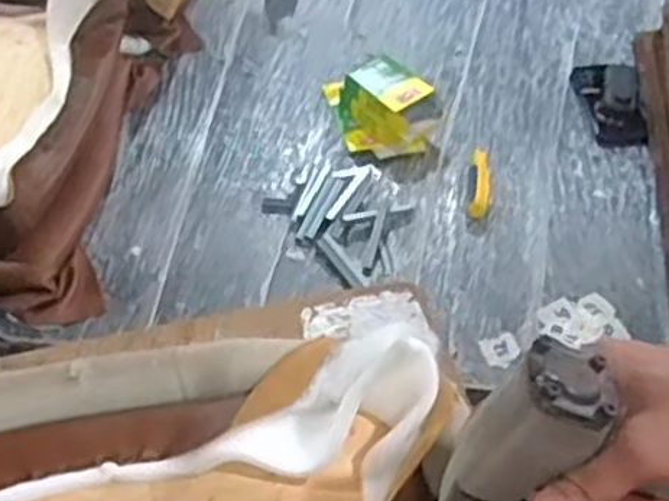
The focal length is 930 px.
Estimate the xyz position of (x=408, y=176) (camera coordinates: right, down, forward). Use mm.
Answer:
(102, -100, 1290)

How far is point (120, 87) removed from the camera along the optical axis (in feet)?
4.561

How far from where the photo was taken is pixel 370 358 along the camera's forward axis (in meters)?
0.608

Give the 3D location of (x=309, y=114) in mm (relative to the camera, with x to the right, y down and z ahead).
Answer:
(-36, -199, 1390)

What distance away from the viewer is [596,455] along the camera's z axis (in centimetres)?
45.2

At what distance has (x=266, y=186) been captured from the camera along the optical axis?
1288mm

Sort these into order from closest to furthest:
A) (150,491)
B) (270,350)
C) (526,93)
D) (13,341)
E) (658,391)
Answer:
(658,391) < (150,491) < (270,350) < (13,341) < (526,93)

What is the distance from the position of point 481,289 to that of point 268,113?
440mm

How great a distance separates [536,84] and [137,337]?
90.4 centimetres

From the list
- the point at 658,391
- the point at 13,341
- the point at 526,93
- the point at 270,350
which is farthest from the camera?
the point at 526,93

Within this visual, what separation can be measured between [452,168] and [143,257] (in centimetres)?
43.5

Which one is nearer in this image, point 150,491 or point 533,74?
point 150,491

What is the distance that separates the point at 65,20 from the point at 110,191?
0.235 meters

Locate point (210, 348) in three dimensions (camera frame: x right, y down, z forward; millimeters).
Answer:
(-89, 71, 660)

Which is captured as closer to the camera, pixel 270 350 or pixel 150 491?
pixel 150 491

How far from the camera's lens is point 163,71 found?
4.777ft

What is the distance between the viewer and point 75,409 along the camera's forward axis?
63.3 cm

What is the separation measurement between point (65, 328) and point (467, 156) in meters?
0.584

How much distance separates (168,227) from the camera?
121.3 centimetres

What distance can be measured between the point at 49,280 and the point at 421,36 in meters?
0.715

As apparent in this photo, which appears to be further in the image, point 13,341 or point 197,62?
point 197,62

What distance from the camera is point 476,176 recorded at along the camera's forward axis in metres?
1.281

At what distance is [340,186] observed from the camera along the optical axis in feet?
4.182
